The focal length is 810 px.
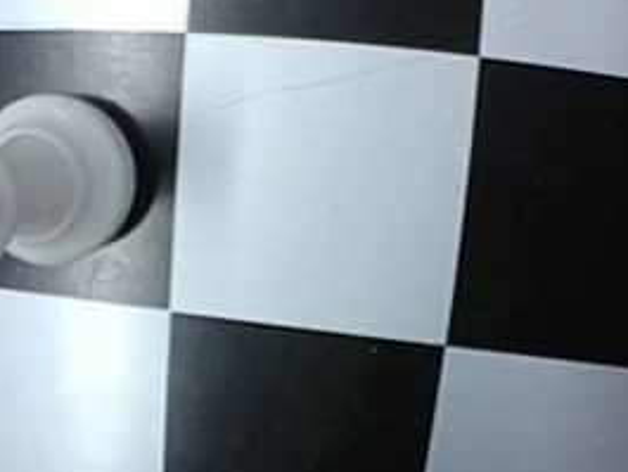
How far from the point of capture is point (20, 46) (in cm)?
8.8

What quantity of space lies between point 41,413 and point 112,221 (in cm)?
2.9

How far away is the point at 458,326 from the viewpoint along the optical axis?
8.8cm

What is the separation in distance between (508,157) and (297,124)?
2.3 cm

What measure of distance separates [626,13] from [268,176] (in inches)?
1.68

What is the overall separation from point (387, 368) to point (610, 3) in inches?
1.84

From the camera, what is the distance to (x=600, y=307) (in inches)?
3.38

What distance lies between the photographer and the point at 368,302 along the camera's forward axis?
0.089 m

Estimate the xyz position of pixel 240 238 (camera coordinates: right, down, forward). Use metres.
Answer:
(-0.008, 0.000, 0.089)

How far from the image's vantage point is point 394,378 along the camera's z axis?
0.294 ft

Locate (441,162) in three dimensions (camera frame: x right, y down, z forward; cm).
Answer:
(1.4, -0.8, 8.5)

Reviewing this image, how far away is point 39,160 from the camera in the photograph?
7.7 centimetres

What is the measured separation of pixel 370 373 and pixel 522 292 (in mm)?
19

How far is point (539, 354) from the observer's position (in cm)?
8.7

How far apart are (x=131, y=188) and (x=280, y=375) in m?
0.027

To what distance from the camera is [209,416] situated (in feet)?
0.306

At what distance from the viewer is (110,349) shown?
9.3cm

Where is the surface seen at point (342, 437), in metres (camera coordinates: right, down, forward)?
(0.003, 0.023, 0.092)
